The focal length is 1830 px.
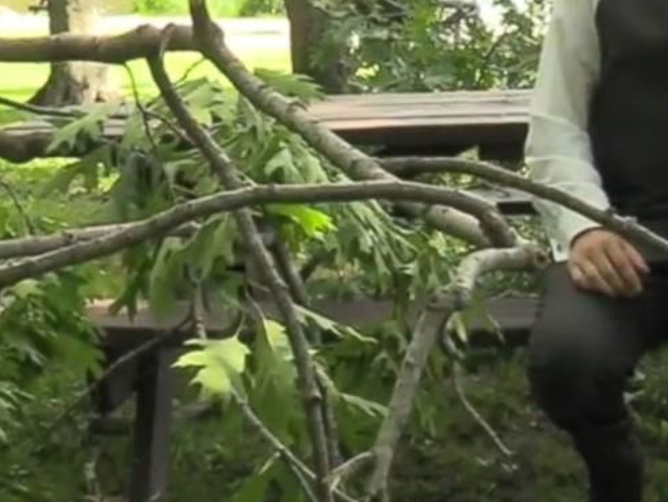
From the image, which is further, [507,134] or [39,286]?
[507,134]

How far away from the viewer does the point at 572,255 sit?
336 centimetres

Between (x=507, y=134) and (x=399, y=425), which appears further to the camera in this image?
(x=507, y=134)

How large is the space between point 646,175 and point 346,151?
1.73 meters

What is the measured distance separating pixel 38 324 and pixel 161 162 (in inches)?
17.3

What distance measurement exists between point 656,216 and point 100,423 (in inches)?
59.6

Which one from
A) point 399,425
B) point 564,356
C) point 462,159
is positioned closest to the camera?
point 399,425

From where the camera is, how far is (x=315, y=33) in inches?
335

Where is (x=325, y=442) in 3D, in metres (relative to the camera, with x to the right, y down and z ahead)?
(-0.01, 0.16, 1.57)

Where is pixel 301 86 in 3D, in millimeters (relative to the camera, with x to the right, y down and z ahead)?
(-37, -193, 2161)

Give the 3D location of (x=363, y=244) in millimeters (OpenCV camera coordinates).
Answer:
(35, -7, 2103)

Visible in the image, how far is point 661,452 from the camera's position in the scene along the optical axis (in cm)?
429

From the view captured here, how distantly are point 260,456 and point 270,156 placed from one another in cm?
141

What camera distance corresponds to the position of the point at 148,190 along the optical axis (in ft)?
7.42

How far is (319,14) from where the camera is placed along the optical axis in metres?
8.34

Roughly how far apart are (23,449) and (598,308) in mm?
1479

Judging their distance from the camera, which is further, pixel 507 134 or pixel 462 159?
pixel 507 134

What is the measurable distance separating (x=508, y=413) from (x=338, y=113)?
943 millimetres

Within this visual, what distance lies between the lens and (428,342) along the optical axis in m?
1.50

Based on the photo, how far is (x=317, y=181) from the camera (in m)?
2.17

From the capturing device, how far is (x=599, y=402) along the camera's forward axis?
3.33 m

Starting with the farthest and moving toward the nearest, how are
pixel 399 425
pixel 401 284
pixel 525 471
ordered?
pixel 525 471
pixel 401 284
pixel 399 425

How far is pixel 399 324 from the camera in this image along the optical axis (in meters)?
2.31
